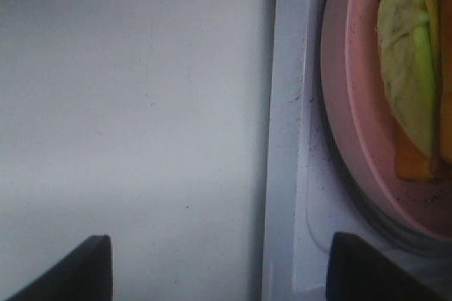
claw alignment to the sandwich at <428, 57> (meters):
right 0.121 and up 0.035
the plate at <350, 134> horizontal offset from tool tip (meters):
right 0.067
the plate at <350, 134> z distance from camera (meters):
0.215
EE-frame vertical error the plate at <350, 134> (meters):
up 0.004
